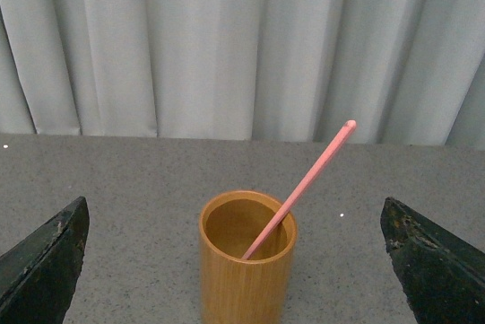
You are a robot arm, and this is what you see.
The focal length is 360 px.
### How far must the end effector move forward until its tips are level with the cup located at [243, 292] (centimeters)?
roughly 10.5 centimeters

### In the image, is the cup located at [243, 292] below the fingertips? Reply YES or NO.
YES

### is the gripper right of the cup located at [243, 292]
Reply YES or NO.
NO

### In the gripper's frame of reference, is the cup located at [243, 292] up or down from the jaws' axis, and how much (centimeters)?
down: 18.9 centimeters

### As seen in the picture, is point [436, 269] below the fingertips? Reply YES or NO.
YES

